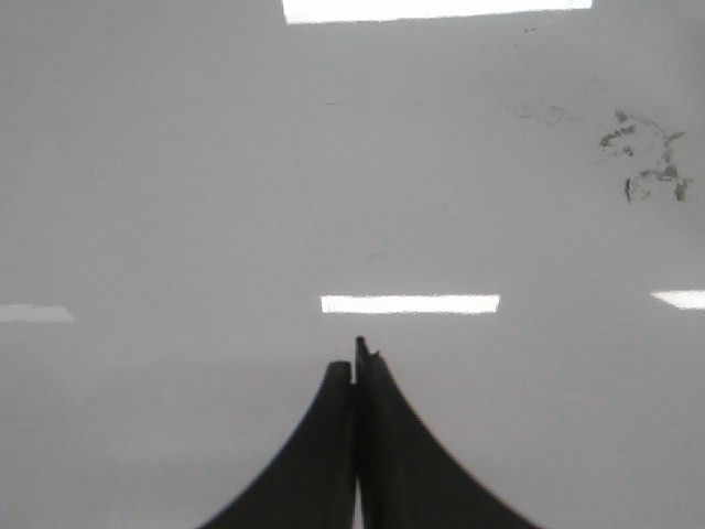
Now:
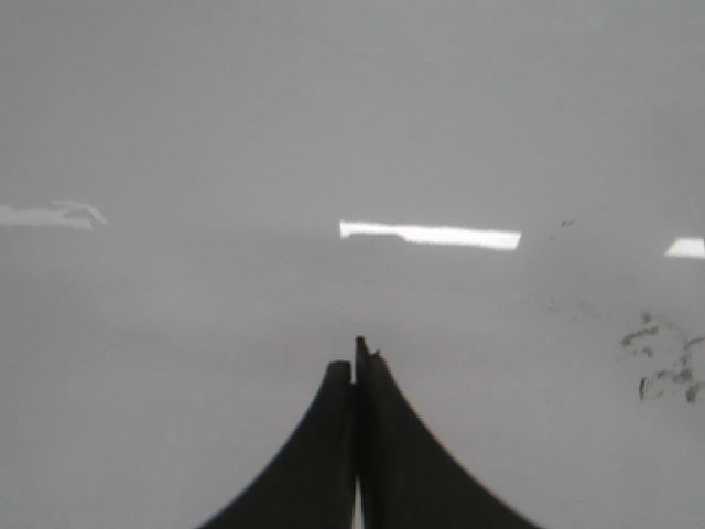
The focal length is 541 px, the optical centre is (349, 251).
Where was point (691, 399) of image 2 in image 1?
[680, 197]
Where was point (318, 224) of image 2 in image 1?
[278, 49]
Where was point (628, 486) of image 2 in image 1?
[629, 297]
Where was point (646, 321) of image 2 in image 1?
[621, 120]
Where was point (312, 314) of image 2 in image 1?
[275, 141]
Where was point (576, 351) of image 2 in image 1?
[554, 156]
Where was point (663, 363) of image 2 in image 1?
[646, 161]
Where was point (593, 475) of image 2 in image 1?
[589, 288]
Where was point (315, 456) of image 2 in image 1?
on the gripper
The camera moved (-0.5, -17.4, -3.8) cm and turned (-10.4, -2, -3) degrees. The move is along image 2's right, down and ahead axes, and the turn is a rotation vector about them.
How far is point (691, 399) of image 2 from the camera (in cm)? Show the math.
In image 1: (680, 197)
Lens distortion: small
Corrected for the turn = (680, 197) rotated by (10.4, 2, 3) degrees = (723, 112)
Disparity in y = 112 - 399 = -287 px
Pixels from centre = 112 - 251 = -139 px
Depth = (focal length * move down - pixels from centre * move ahead) / disparity = (541 * (-17.4) - (-139) * (-3.8)) / (-287) = (-9413.4 - 528.2) / (-287) = -9941.6 / (-287) = 34.6 cm
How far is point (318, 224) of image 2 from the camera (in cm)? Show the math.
In image 1: (278, 49)
Lens distortion: small
Corrected for the turn = (278, 49) rotated by (10.4, 2, 3) degrees = (306, -75)
Disparity in y = -75 - 224 = -299 px
Pixels from centre = -75 - 251 = -326 px
Depth = (focal length * move down - pixels from centre * move ahead) / disparity = (541 * (-17.4) - (-326) * (-3.8)) / (-299) = (-9413.4 - 1238.8) / (-299) = -10652.2 / (-299) = 35.6 cm
